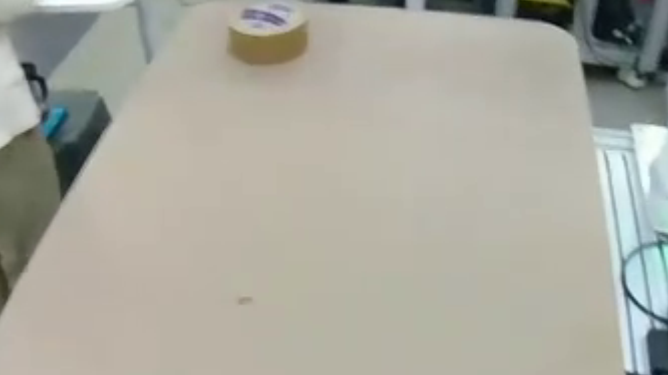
Would you mind estimating how wide the tape roll at (267, 31) is in m? Roughly is fine. Just the number. 0.11
